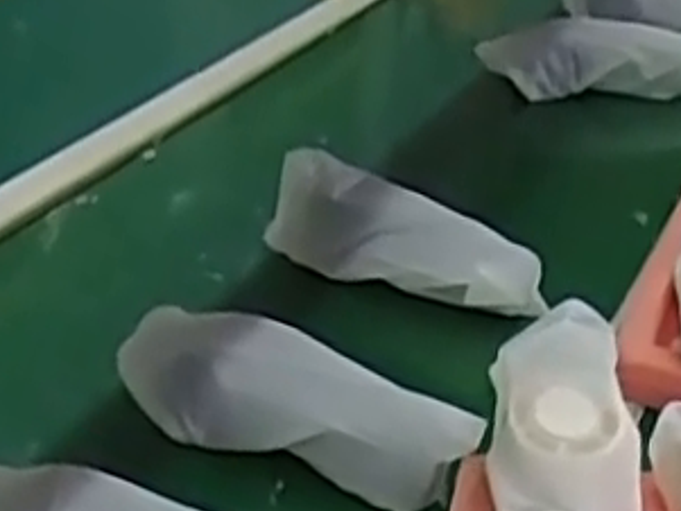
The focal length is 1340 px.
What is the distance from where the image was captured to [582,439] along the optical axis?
0.58m

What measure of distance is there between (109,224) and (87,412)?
0.732ft

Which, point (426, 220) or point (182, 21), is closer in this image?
point (426, 220)

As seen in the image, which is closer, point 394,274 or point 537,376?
point 537,376

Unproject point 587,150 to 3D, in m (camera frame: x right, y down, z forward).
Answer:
(0.217, -0.093, 1.169)

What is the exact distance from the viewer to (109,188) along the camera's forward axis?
3.130 feet

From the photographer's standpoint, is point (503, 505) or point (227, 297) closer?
point (503, 505)

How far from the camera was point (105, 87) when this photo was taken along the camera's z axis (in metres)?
1.29

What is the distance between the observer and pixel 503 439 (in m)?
0.59

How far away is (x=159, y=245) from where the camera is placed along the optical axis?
88.0 centimetres

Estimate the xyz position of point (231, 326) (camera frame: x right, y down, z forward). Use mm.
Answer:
(-56, 37, 694)

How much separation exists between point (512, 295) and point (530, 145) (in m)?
0.39

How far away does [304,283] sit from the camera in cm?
85.6

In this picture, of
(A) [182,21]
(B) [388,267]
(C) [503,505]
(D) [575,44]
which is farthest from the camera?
(A) [182,21]

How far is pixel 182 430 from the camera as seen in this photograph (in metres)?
0.69

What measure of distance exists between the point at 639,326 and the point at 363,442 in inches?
10.11

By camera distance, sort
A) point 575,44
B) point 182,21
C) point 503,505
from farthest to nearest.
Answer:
point 182,21 > point 575,44 > point 503,505

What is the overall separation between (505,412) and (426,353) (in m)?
0.24

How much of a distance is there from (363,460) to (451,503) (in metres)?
0.05

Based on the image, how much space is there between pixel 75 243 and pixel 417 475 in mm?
330

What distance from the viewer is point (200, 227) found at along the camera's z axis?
2.981ft

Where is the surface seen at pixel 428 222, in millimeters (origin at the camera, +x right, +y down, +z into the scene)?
(54, -20, 823)

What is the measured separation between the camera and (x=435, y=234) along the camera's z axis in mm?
816
